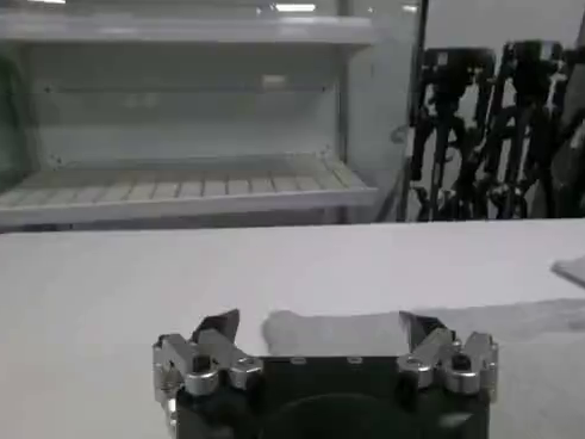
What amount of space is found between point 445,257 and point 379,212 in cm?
47.6

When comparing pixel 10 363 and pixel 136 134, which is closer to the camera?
pixel 10 363

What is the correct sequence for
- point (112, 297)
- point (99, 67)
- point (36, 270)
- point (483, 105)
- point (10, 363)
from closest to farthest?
1. point (10, 363)
2. point (112, 297)
3. point (36, 270)
4. point (483, 105)
5. point (99, 67)

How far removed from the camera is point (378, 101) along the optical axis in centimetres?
95.5

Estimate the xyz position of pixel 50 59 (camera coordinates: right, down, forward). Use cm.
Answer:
(-66.3, -43.9, 108.0)

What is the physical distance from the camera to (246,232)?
56.6 centimetres

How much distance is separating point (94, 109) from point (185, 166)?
30.9cm

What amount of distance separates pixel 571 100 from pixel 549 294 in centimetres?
121.3

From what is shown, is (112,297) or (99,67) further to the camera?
(99,67)

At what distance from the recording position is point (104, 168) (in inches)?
44.27

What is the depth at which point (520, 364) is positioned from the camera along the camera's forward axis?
1.032 ft

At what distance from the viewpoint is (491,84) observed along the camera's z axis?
0.93 metres

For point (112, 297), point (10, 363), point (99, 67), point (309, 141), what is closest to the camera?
point (10, 363)

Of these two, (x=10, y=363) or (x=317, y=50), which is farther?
(x=317, y=50)

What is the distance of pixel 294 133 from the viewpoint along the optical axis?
4.137 feet

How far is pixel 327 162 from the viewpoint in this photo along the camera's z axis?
1.20 m

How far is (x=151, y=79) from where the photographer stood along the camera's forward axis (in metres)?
1.14

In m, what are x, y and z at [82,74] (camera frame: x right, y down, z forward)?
(-0.587, -0.406, 1.104)

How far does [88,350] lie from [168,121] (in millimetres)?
967

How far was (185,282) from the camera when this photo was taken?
1.433 ft

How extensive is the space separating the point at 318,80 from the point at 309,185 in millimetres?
397

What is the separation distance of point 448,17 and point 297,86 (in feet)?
2.30

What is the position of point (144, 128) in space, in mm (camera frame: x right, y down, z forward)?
(-441, -272, 1178)
